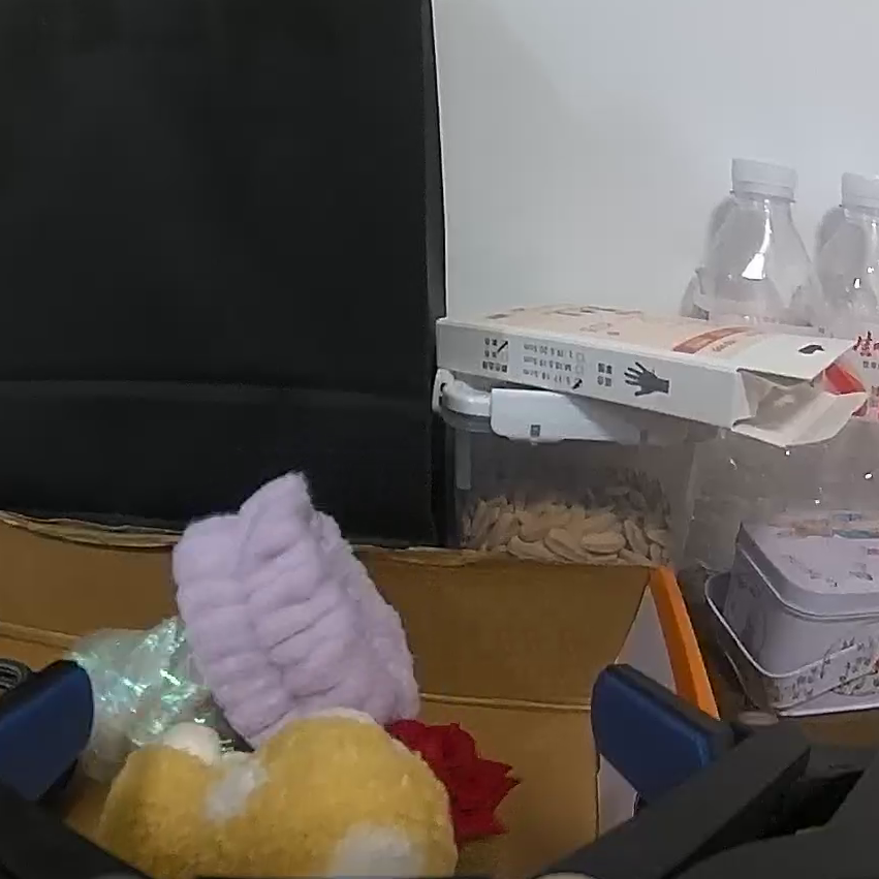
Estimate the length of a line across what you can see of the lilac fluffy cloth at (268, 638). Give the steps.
Real size ≈ 6.6 cm
Endpoints: (200, 675), (372, 583)
Apparent size = sqrt((372 - 200)^2 + (675 - 583)^2) = 195 px
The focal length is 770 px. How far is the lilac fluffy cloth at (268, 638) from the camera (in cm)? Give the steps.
Distance from the camera = focal length * real size / apparent size = 770 * 6.6 / 195 = 26.1 cm
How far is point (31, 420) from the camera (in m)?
0.333
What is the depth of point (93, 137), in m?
0.282
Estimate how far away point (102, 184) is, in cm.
28.9
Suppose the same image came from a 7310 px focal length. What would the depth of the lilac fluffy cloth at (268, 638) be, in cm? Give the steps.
Distance from the camera = focal length * real size / apparent size = 7310 * 6.6 / 195 = 247.4 cm
